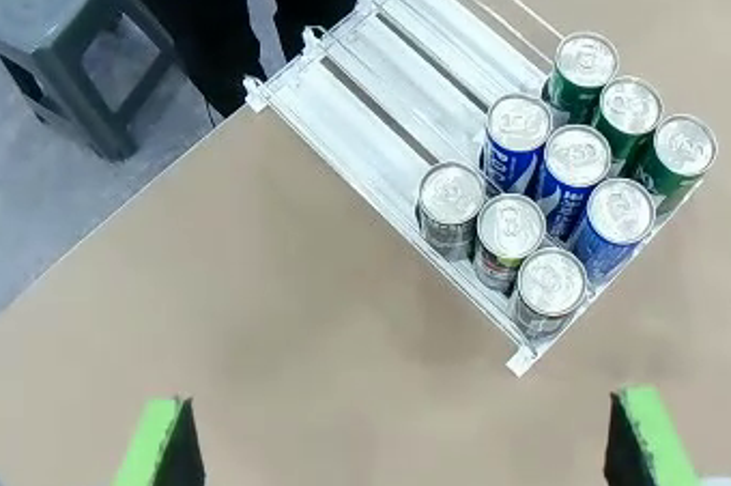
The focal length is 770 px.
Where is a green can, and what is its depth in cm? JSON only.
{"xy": [585, 56], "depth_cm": 60.9}
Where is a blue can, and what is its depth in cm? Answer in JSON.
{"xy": [519, 117], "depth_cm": 59.5}
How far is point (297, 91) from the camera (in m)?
0.77
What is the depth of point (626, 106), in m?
0.59
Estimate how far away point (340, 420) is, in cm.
65.1
